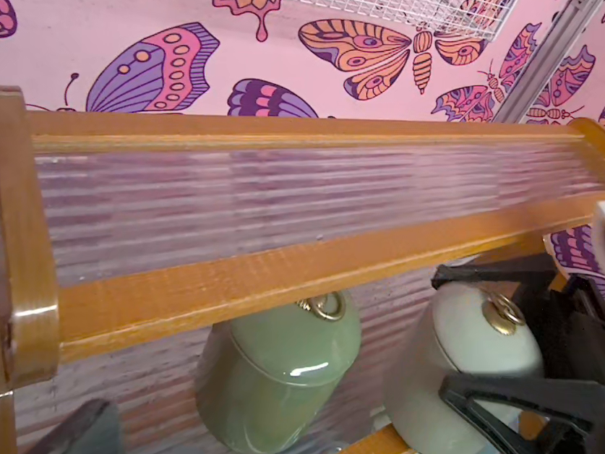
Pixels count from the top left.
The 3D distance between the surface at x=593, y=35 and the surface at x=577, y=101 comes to 0.109 m.
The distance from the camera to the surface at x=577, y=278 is 0.305 m.
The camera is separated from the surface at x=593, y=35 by 0.744 m.
